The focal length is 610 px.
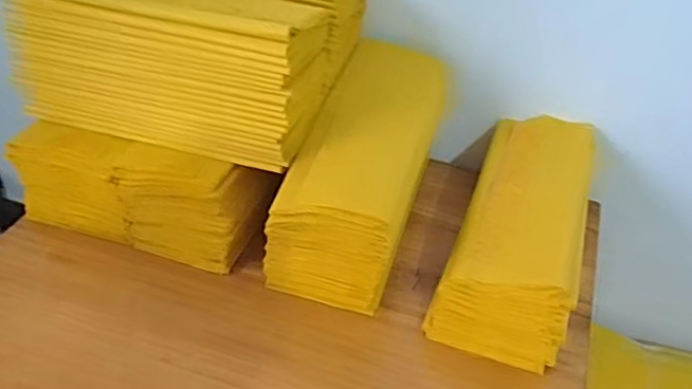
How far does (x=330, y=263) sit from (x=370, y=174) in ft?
0.330

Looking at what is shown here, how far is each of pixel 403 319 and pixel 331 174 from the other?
0.178 meters

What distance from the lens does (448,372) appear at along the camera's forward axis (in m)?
0.601

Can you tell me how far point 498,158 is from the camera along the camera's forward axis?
2.443ft

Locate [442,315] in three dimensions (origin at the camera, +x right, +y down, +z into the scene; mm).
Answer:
(99, 125, 616)

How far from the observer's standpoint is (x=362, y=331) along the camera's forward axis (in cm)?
63.9

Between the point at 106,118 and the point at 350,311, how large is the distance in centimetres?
32.4

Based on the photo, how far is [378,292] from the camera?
64.6cm

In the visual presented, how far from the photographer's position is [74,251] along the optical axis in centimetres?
68.7

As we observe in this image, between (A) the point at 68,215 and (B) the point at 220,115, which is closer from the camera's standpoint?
(B) the point at 220,115

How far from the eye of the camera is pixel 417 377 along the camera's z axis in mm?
596

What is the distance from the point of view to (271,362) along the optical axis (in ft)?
1.954

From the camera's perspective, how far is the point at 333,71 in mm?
742

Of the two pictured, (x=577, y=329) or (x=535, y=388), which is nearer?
(x=535, y=388)

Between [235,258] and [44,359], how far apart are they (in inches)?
8.69

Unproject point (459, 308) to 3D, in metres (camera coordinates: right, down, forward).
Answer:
(0.114, 0.115, 0.606)

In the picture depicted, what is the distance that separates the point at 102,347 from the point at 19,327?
8.9cm

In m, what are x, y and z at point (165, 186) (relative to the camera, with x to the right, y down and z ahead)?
(-0.189, -0.006, 0.644)

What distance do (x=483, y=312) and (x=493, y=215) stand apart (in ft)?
0.365

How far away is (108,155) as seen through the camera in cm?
64.7

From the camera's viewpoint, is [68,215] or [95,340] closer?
[95,340]
